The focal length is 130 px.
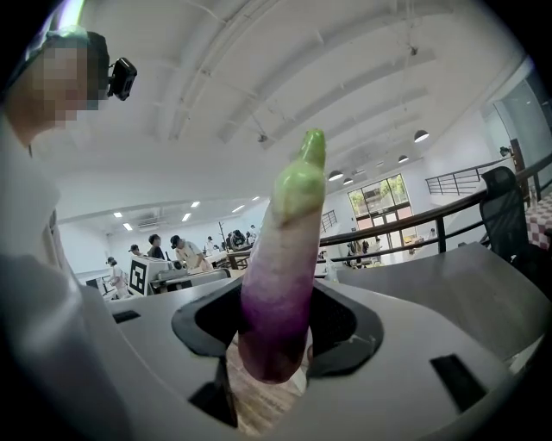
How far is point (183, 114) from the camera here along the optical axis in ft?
4.70

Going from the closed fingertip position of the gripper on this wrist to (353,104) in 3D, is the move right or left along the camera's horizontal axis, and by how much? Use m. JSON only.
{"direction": "right", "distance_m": 1.996}

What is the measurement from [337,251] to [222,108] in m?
8.65

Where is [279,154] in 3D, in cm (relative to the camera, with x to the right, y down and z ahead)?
(5.5, -208.9, 431.9)

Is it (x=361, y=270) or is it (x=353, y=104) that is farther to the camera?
(x=353, y=104)

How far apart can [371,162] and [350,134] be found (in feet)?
8.74

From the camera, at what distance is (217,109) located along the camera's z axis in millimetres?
1863

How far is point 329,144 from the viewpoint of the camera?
4344 millimetres

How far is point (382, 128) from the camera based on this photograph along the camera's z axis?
359.1 centimetres

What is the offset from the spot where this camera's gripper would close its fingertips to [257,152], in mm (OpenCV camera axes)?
(-605, -1860, 3492)

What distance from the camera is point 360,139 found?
13.987 feet

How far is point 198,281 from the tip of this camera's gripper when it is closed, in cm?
13.1

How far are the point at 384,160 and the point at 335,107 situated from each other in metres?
4.56

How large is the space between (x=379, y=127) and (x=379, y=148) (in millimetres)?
1783

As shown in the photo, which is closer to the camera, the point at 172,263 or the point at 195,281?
the point at 195,281

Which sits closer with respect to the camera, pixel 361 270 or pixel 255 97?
pixel 361 270

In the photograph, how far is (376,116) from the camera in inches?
113.59

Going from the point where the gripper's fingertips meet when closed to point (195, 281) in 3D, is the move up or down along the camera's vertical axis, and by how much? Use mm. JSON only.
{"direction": "down", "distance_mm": 47}

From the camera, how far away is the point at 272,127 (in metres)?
2.99

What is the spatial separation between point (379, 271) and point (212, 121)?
326.1 cm

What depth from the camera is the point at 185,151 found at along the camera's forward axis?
2059mm

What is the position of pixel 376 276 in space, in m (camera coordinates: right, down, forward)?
(0.636, 0.402, 0.681)

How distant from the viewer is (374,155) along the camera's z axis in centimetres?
526.6

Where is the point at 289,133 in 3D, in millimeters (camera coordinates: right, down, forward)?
(310, -2257, 3313)

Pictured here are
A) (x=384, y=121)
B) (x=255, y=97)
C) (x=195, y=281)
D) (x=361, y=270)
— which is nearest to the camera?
(x=195, y=281)

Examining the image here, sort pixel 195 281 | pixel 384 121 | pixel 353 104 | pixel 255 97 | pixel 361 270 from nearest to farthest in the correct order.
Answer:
pixel 195 281 < pixel 361 270 < pixel 255 97 < pixel 353 104 < pixel 384 121

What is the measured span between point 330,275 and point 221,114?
297.5 cm
